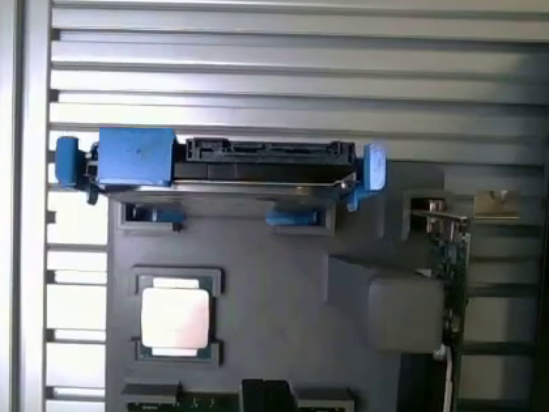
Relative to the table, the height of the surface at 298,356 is 0.0 centimetres.
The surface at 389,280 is 13.7 centimetres above the table.
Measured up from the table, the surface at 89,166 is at 15.3 centimetres.
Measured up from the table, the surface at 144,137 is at 15.7 centimetres.
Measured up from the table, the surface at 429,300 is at 13.9 centimetres.
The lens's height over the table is 33.6 centimetres.
